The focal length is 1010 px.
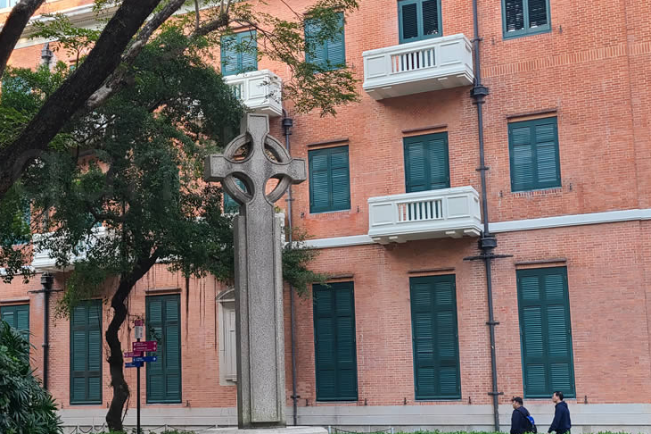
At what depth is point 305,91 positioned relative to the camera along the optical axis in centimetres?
2130

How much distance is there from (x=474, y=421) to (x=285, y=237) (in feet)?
20.8

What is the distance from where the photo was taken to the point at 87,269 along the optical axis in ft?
76.1

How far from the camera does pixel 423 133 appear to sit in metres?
25.2

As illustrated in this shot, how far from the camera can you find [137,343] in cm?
2276

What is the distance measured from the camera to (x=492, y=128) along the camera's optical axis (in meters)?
24.4

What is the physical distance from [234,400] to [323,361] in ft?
8.89

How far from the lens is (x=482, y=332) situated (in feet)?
78.0

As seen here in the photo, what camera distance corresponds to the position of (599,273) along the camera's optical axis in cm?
2282

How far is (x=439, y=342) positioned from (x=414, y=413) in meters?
1.76

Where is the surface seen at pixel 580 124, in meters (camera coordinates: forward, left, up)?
(23.43, -5.85, 2.13)

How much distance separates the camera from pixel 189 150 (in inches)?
847

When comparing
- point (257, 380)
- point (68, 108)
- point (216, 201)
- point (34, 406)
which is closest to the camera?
point (257, 380)

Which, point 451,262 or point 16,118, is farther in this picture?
point 451,262

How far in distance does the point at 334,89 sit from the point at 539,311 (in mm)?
7012

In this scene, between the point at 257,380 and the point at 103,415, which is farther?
the point at 103,415

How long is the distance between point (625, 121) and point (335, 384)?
9333mm

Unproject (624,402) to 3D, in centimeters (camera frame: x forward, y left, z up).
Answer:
(2211, -638, -394)

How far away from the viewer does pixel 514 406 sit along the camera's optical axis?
70.1ft

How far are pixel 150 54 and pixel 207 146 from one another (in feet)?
9.11

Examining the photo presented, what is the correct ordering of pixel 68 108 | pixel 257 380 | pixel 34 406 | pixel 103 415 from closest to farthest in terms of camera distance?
pixel 257 380
pixel 68 108
pixel 34 406
pixel 103 415

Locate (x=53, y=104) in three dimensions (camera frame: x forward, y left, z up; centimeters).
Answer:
(1453, 400, 164)
